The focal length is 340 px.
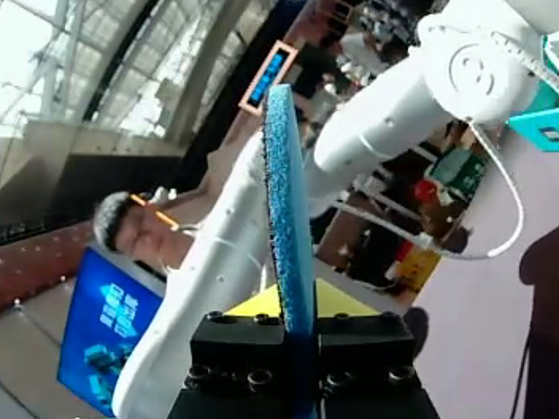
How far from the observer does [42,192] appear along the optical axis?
4.18m

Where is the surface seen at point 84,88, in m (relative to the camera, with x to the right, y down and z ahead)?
(-3.143, -1.789, 4.421)

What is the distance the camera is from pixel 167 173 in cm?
715.5

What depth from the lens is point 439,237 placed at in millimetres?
2092

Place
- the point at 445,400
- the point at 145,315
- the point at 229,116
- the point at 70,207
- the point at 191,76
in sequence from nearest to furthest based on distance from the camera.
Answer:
the point at 445,400 < the point at 145,315 < the point at 70,207 < the point at 191,76 < the point at 229,116

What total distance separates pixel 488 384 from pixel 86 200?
605.6 centimetres

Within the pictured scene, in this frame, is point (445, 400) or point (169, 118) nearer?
point (445, 400)

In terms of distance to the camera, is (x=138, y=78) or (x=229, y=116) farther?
(x=229, y=116)

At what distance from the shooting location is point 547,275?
0.46 meters

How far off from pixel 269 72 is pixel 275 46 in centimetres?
55.3

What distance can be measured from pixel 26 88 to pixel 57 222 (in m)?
2.01

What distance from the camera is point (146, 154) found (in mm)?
6357

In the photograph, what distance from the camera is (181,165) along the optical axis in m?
7.30

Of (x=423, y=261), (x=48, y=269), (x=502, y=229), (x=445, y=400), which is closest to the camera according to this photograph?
(x=445, y=400)

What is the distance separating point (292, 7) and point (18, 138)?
18.291 ft

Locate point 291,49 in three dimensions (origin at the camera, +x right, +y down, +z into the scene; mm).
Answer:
(208, -3149, 6100)

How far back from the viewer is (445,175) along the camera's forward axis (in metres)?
1.95

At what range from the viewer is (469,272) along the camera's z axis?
714 mm

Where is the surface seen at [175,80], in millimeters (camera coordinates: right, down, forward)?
(-2083, -2465, 5987)

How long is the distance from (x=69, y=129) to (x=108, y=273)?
4355 mm

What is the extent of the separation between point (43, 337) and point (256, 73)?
20.171ft

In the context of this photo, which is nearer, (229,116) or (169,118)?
(169,118)

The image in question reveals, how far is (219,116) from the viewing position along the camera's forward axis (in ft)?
22.84
